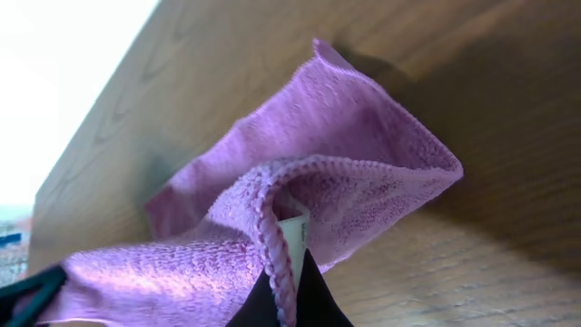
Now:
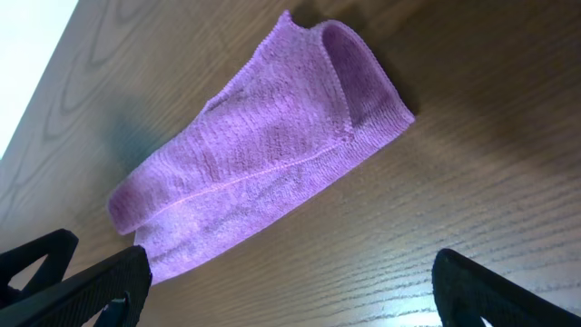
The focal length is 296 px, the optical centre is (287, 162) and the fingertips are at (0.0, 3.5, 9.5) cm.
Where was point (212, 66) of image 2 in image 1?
[250, 84]
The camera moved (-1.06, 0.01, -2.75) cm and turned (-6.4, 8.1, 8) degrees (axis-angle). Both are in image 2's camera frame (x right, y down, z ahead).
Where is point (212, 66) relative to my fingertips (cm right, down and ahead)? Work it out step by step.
Match in image 1: (250, 84)
Lens distortion: small
With the camera's turn undone = (250, 84) rotated by (6.4, -8.1, -8) degrees = (191, 54)
Parallax in x = 191 - 212 = -21 px
Pixels from centre = 191 - 287 = -96 px
Depth = (focal length · move right - pixels from centre · move ahead) / parallax = (296 · (-1.06) - (-96) · (-2.75)) / (-21) = (-313.76 - 264) / (-21) = -577.76 / (-21) = 27.5 cm
Right of the camera = (x - centre x) · depth / focal length = (212 - 287) · 27.5 / 296 = -7.0 cm
Down from the camera = (y - centre y) · depth / focal length = (66 - 162) · 27.5 / 296 = -8.9 cm
From the fingertips = (right, down, depth) - fingertips = (-7.0, -8.9, 27.5) - (0.0, 3.5, 9.5) = (-7.0, -12.4, 18.0) cm
Is that point where the fingertips would close? no
